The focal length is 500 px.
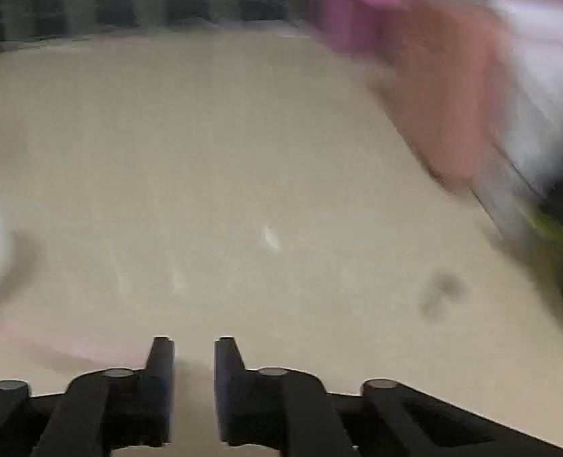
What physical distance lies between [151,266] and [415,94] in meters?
0.28

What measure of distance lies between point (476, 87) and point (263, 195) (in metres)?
0.19

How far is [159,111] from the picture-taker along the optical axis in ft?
1.89

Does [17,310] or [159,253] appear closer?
[17,310]

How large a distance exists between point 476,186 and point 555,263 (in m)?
0.10

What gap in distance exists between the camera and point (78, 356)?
246 millimetres

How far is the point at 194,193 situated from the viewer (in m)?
0.41

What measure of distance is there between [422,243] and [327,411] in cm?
27.8

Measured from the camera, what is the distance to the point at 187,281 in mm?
308

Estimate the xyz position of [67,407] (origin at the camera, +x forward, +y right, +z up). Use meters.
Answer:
(0.077, -0.035, -0.031)

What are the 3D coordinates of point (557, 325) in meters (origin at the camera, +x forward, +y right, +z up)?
(0.270, 0.170, -0.056)

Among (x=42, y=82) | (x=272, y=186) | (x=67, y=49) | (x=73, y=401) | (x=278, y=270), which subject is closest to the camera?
(x=73, y=401)

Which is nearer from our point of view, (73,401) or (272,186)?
(73,401)

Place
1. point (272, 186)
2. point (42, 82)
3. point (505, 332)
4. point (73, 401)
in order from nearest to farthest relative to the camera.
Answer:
1. point (73, 401)
2. point (505, 332)
3. point (272, 186)
4. point (42, 82)

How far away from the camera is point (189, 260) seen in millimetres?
327

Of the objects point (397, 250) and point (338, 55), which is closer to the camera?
point (397, 250)

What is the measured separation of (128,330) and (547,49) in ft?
1.11

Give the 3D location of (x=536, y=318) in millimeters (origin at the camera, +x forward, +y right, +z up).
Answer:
(277, 157, -53)

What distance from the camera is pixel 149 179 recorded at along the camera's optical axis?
0.43 metres

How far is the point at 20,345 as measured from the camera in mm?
250

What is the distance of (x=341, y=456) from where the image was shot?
2.66 inches

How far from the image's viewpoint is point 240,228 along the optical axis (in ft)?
1.19

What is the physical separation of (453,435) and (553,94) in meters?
0.32
